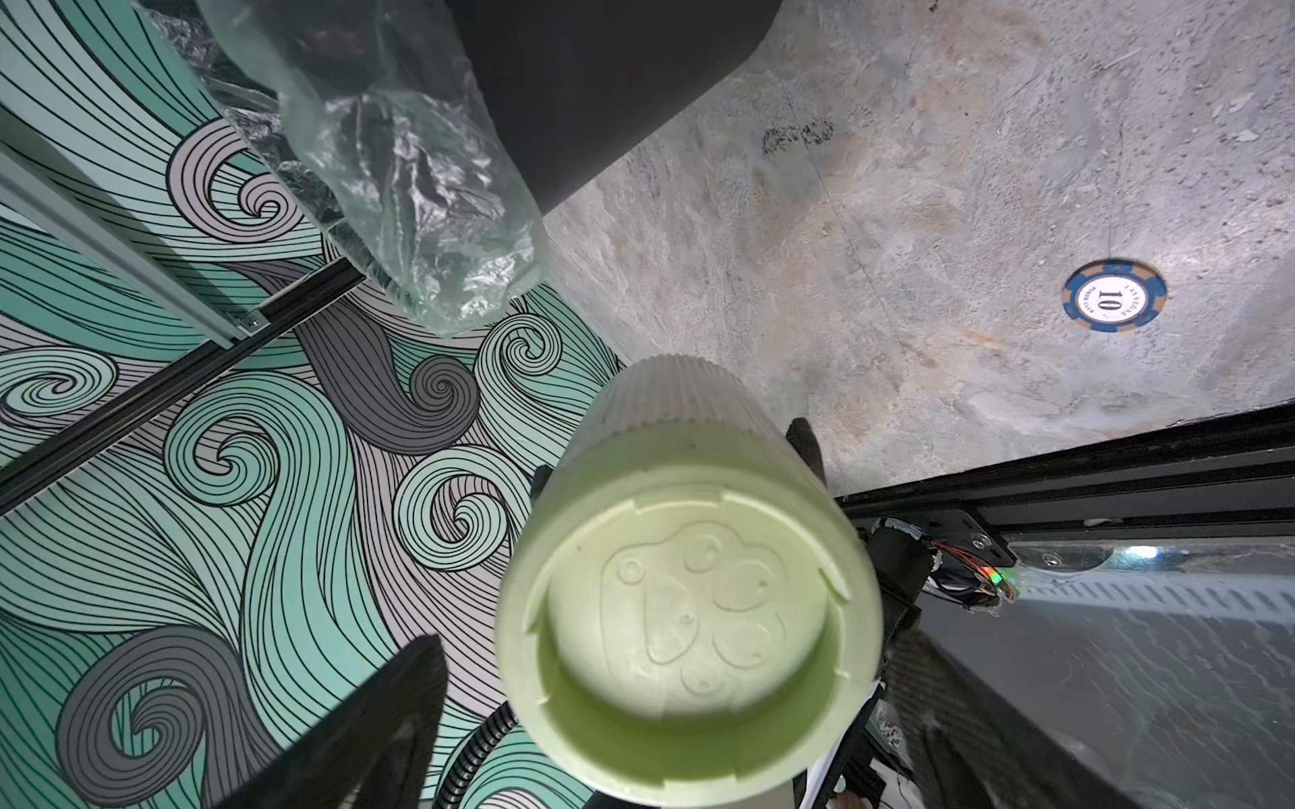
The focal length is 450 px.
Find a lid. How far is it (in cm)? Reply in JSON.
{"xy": [690, 616], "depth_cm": 9.3}
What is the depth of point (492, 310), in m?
0.18
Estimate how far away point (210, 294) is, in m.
0.60
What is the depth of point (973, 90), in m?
0.23
